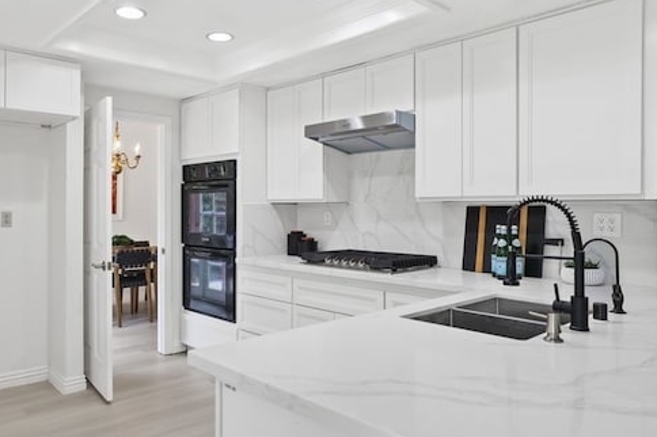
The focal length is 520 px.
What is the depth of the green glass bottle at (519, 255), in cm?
283.2
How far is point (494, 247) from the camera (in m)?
2.88
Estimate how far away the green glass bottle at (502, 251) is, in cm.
278.1
